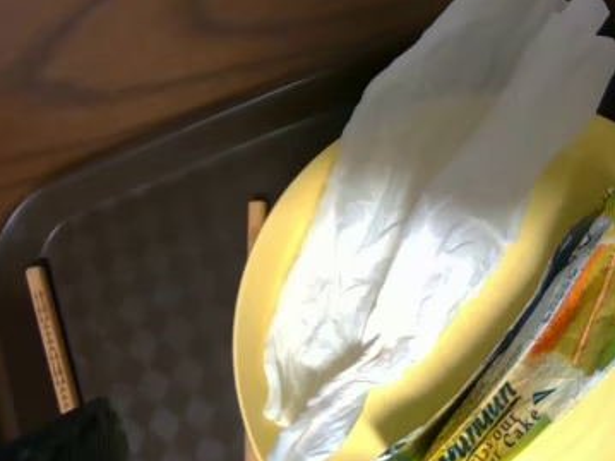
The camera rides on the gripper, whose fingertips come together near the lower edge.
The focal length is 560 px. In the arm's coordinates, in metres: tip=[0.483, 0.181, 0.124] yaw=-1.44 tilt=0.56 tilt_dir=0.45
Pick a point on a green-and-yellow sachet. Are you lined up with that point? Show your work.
Green-and-yellow sachet: at (552, 362)
Spot straight below the gripper: (455, 370)
Gap right in the picture ≈ 0.035 m
Gap up in the picture ≈ 0.004 m
Picture right, in the arm's axes = (cos(yaw), sin(yaw)) = (cos(-1.44), sin(-1.44)) = (0.130, -0.991)
Picture up, in the arm's axes = (-sin(yaw), cos(yaw)) = (0.991, 0.130)
Move = gap right × picture right + gap up × picture up = 0.035 × (0.130, -0.991) + 0.004 × (0.991, 0.130) = (0.009, -0.034) m
New position = tip + move = (0.483, 0.181) + (0.009, -0.034) = (0.492, 0.147) m
Distance to move = √(0.009² + (-0.034)²) = 0.035 m
Lined up (within 0.02 m)? 0.035 ≥ 0.02, so no
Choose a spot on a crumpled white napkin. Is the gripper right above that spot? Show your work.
Crumpled white napkin: at (415, 235)
Spot straight below the gripper: (455, 370)
Gap right in the picture ≈ -0.013 m
Gap up in the picture ≈ 0.049 m
Picture right, in the arm's axes = (cos(yaw), sin(yaw)) = (cos(-1.44), sin(-1.44)) = (0.130, -0.991)
Picture up, in the arm's axes = (-sin(yaw), cos(yaw)) = (0.991, 0.130)
Move = gap right × picture right + gap up × picture up = -0.013 × (0.130, -0.991) + 0.049 × (0.991, 0.130) = (0.047, 0.019) m
New position = tip + move = (0.483, 0.181) + (0.047, 0.019) = (0.530, 0.200) m
Distance to move = √(0.047² + 0.019²) = 0.051 m
Lined up (within 0.02 m)? 0.051 ≥ 0.02, so no
